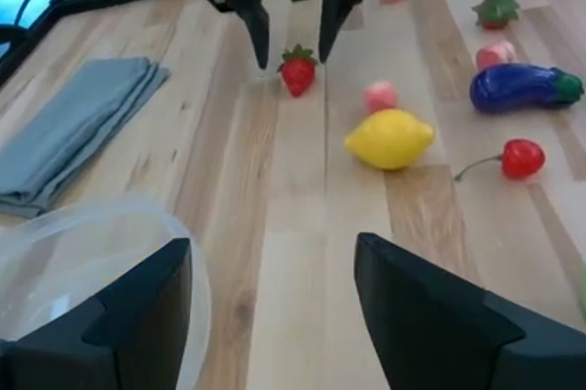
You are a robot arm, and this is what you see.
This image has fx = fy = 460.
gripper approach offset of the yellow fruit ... 220 millimeters
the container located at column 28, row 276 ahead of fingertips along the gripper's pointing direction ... 216 millimeters
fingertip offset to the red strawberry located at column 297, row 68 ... 54 millimeters right, then 4 millimeters up, then 347 millimeters forward
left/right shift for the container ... 170 millimeters left
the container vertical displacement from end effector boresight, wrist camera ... 144 millimeters down
